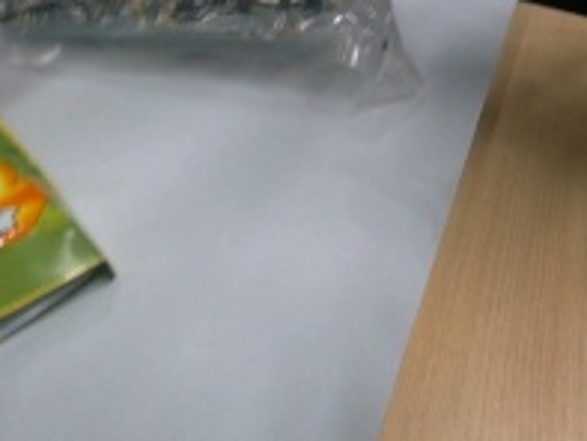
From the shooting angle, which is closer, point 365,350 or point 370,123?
point 365,350

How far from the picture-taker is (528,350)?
9.24 inches

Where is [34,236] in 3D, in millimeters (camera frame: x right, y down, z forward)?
(-79, 5, 189)

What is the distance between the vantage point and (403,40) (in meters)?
0.361

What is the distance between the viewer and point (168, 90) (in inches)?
11.38

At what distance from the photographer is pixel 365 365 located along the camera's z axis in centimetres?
19.7

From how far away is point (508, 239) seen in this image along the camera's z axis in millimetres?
276

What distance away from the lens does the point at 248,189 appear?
247 millimetres

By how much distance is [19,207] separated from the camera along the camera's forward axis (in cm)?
19.6

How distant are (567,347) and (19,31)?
10.59 inches

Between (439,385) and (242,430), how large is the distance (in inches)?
2.96

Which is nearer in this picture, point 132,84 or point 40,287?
point 40,287

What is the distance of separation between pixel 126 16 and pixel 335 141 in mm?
114

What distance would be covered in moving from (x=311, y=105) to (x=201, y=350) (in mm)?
145

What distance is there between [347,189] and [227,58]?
10.0cm

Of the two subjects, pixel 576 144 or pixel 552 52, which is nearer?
pixel 576 144

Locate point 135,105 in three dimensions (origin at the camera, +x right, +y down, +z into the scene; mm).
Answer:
(-70, -50, 277)

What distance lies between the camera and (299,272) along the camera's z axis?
0.220 meters

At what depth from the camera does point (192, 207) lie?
0.235m

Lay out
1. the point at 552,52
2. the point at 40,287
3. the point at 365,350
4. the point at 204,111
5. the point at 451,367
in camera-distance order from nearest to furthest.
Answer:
the point at 40,287, the point at 365,350, the point at 451,367, the point at 204,111, the point at 552,52

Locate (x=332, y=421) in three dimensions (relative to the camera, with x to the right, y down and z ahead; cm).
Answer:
(1.0, 5.5, 18.1)

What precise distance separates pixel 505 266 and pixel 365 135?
7.8cm

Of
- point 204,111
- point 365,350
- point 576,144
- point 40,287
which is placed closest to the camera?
point 40,287
